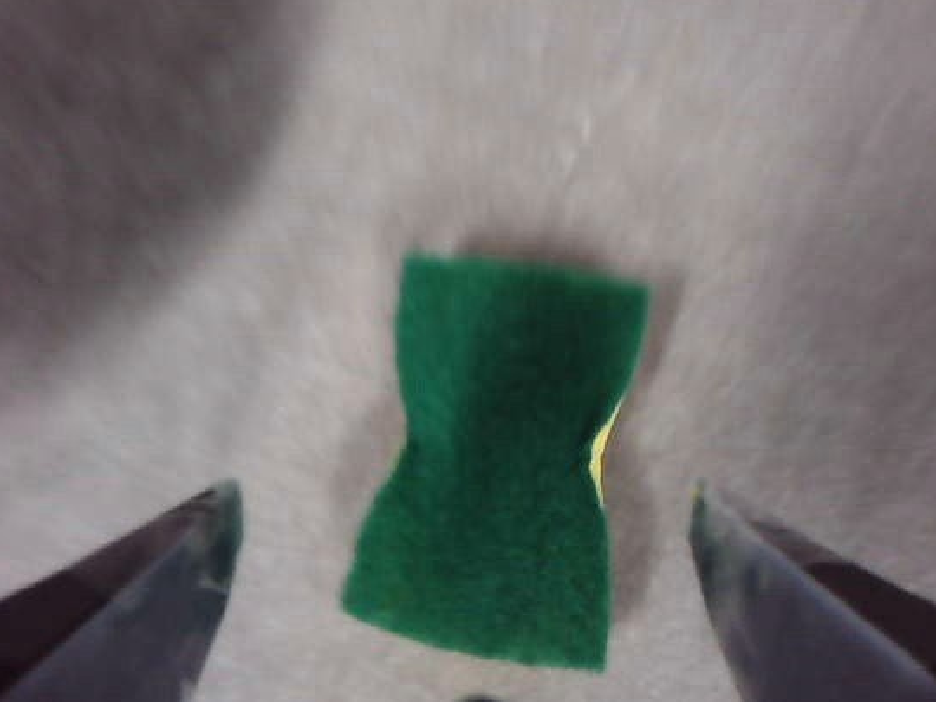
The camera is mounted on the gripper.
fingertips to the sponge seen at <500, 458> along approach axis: 6.0 cm
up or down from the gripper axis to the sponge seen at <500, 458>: down
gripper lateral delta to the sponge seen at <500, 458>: 0.8 cm right
